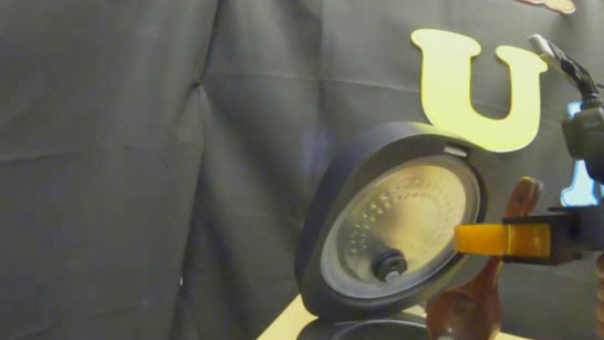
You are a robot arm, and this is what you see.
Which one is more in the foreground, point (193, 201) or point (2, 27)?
That would be point (2, 27).

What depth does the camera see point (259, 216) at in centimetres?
Maybe 87.9 centimeters.

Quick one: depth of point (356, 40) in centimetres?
About 85.7 centimeters from the camera.

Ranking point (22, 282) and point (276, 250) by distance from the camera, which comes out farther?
Point (276, 250), it's more distant.

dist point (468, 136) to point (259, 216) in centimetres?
About 56.9 centimeters.

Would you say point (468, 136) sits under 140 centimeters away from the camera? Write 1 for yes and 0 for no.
1

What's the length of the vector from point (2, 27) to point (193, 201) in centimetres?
approx 65.6 centimeters

